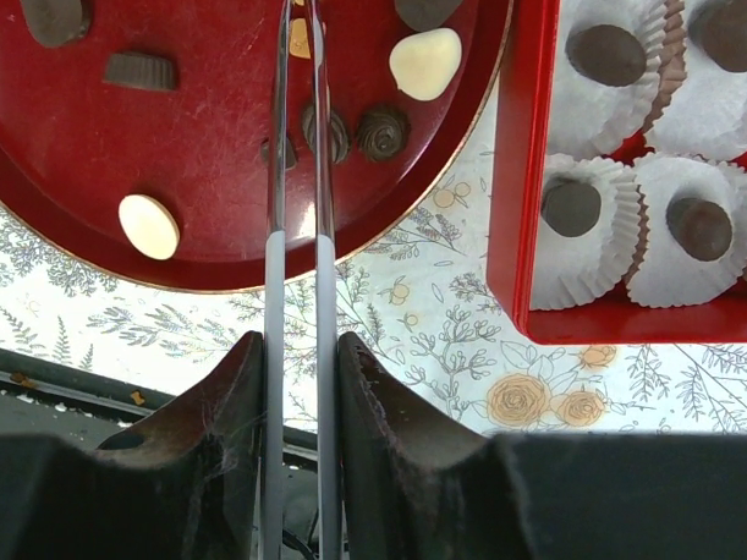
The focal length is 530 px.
### Measure how far the plate located at (70, 141) and the dark chocolate located at (605, 54) are from each other. (in cm)
28.0cm

### Would you say the plate located at (70, 141) or the dark chocolate located at (605, 54) is farther from the camera?
The plate

### Does the dark chocolate located at (605, 54) fit in 5cm of space side to side? Reply YES or NO.
YES

